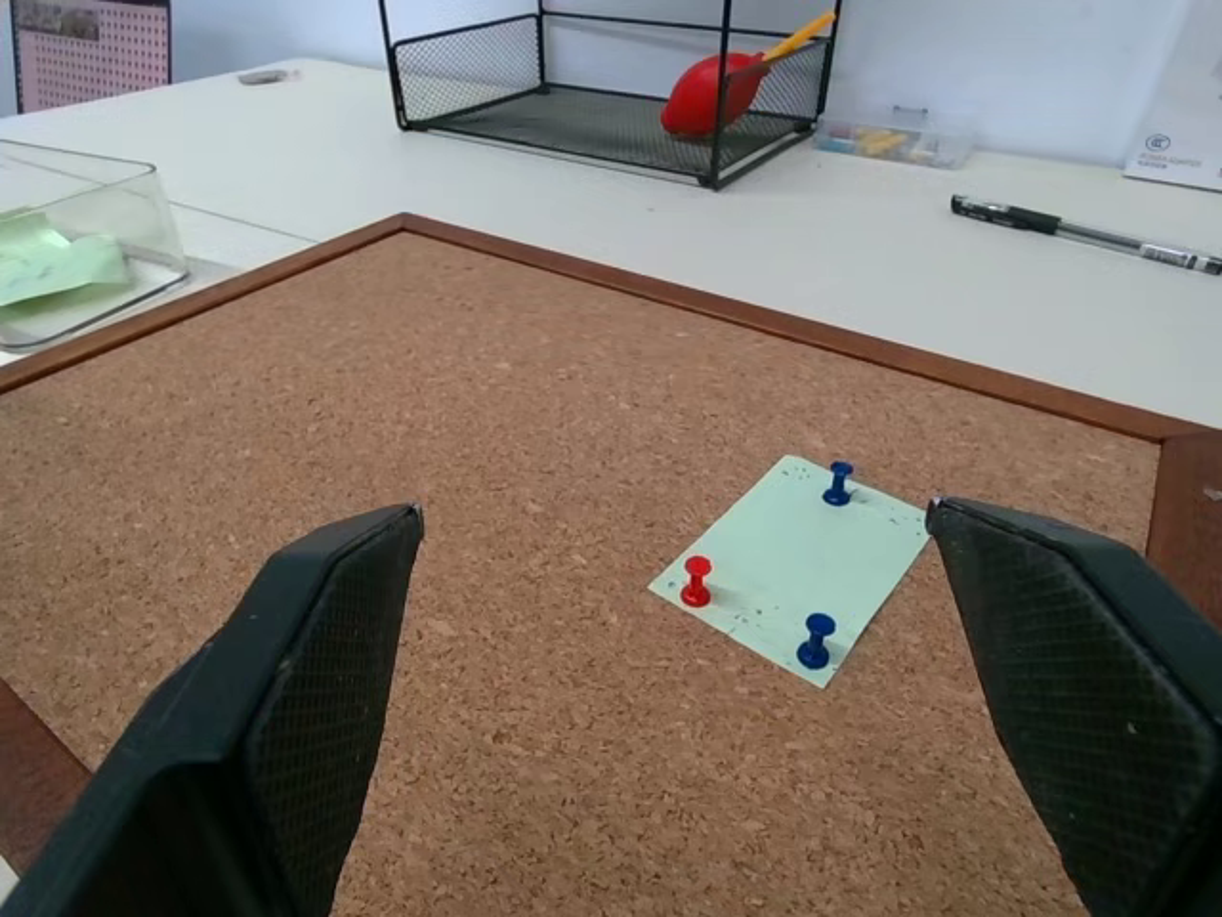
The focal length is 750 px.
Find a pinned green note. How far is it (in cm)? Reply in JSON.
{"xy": [795, 566], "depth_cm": 20.1}
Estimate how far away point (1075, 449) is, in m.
0.242
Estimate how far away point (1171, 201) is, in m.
0.463
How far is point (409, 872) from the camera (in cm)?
13.8
